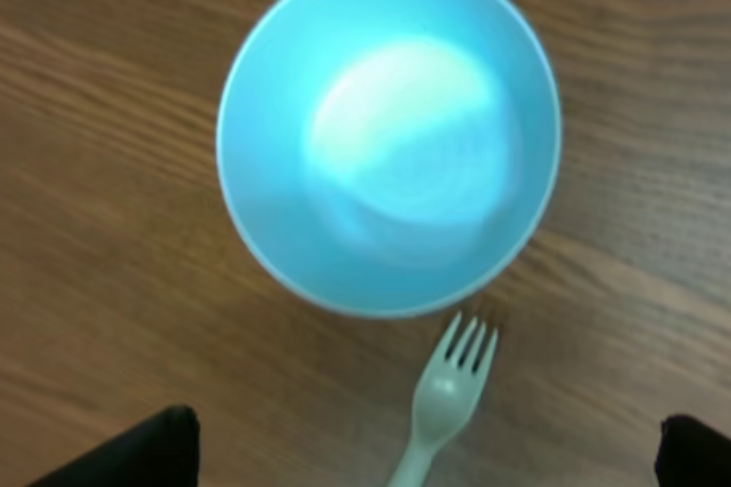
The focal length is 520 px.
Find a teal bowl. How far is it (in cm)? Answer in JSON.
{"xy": [390, 128], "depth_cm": 22.1}
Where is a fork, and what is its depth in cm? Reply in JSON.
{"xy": [451, 385], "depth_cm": 21.5}
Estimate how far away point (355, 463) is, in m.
0.233
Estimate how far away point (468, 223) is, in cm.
21.6
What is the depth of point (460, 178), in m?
0.216
